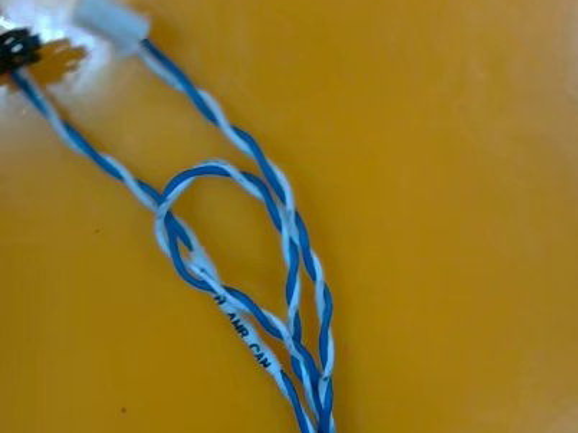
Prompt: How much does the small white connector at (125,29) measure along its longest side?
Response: Probably 1.1 centimeters.

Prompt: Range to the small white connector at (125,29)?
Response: Around 8.2 centimeters.

